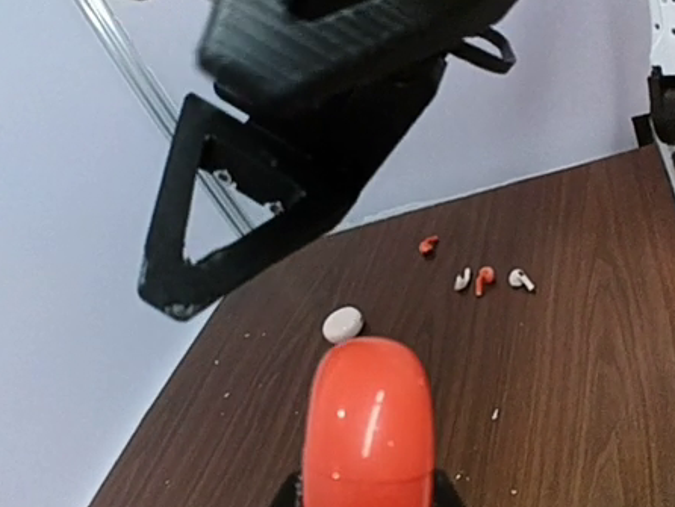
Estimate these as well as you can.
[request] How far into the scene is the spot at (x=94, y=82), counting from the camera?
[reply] 766 mm
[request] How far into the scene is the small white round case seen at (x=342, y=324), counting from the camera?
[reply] 584 mm
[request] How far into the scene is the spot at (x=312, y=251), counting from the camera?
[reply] 821 mm
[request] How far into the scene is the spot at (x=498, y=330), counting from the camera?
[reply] 467 mm
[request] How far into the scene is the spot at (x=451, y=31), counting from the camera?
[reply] 80 mm
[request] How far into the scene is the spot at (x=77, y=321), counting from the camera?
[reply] 672 mm
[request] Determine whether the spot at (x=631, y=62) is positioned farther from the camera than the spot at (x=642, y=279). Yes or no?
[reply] yes
